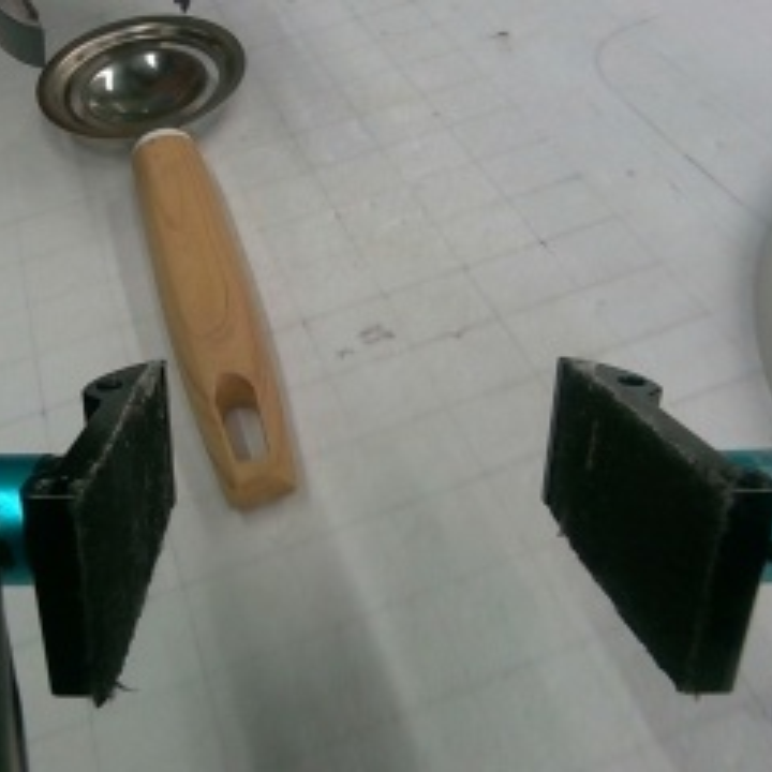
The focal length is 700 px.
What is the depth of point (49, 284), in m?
0.21
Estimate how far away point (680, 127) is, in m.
0.21
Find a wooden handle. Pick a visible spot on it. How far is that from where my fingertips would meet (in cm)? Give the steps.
Where the fingertips would meet: pixel (345, 425), depth: about 11.2 cm
Wooden handle: pixel (217, 326), depth: about 16.9 cm
Ahead = object depth - fingertip depth = 16.9 - 11.2 = 5.7 cm
Right of the fingertips: about -2.6 cm
Down from the fingertips: about -2.0 cm
Straight-line distance = sqrt(ahead^2 + right^2 + down^2) = sqrt(5.7^2 + (-2.6)^2 + (-2.0)^2) = 6.6 cm
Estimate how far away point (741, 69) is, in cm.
22.7
